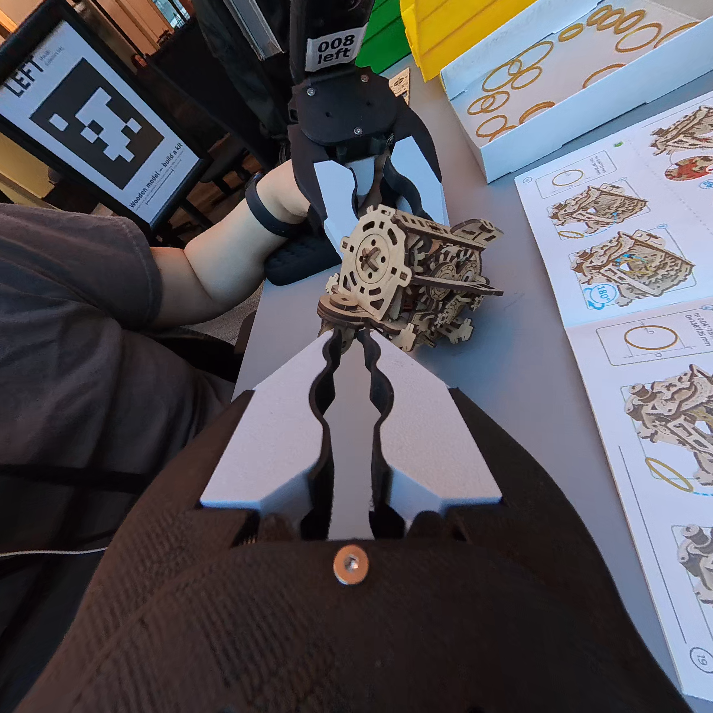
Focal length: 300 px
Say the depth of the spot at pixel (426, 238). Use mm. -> Looks like 145 millimetres.
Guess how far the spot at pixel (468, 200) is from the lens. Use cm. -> Roughly 26.9 centimetres from the viewpoint.
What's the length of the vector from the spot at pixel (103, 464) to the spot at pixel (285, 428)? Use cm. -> My estimate is 26.8 centimetres.
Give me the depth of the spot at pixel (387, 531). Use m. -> I'd estimate 0.178 metres.
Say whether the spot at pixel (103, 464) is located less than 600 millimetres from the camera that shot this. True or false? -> true
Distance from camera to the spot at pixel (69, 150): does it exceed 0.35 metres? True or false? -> true
